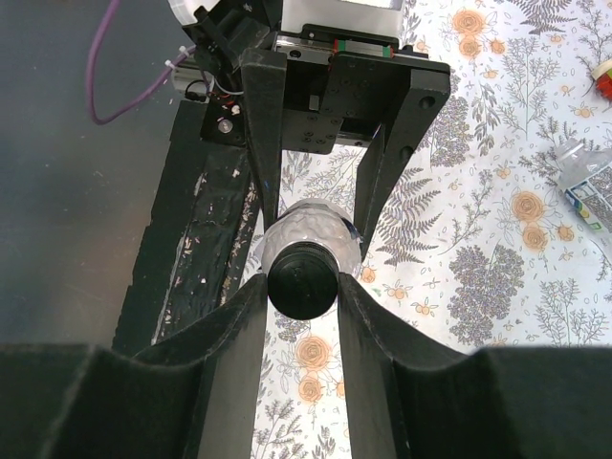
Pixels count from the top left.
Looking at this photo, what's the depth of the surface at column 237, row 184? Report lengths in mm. 512 mm
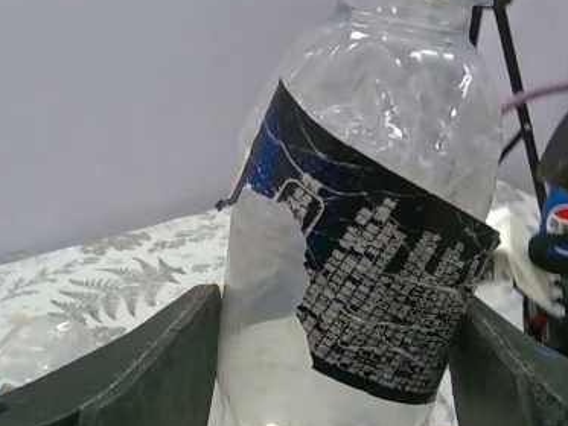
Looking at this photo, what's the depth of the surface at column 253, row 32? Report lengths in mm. 753 mm
